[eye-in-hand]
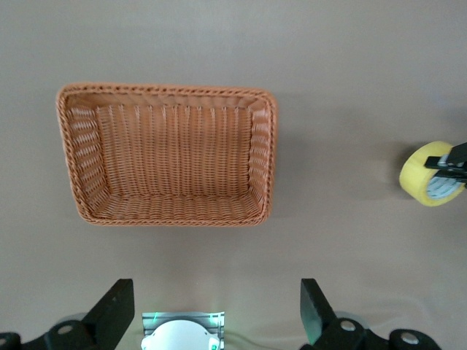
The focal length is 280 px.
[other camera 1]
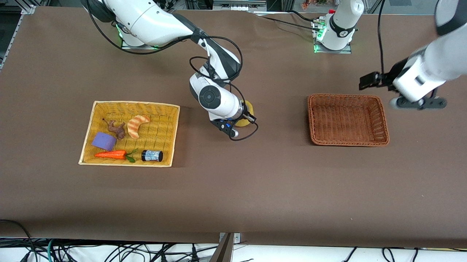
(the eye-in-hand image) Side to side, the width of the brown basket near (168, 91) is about 23.6 cm.
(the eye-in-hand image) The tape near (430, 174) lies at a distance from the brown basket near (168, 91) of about 45.6 cm.
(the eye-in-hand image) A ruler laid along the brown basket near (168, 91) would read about 33.6 cm.
